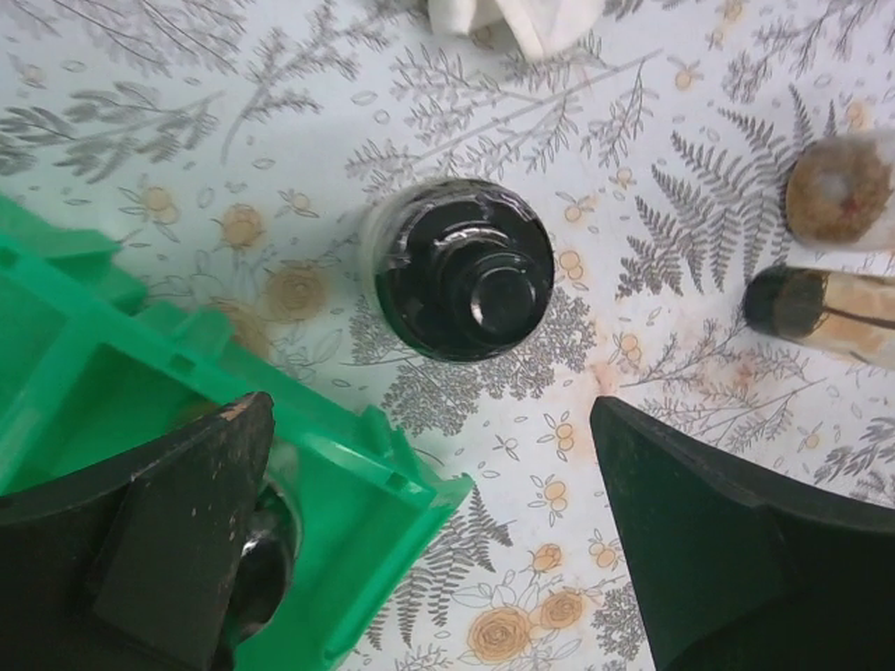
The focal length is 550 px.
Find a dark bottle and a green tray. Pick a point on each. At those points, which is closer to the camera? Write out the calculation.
Dark bottle: pixel (455, 250), depth: about 14.6 cm
Green tray: pixel (129, 352), depth: about 17.9 cm
Compare the depths: 14.6 < 17.9
Closer: dark bottle
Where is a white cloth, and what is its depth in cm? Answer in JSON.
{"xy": [546, 27], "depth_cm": 22.5}
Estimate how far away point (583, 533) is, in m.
0.327
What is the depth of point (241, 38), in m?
0.239
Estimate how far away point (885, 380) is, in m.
0.343
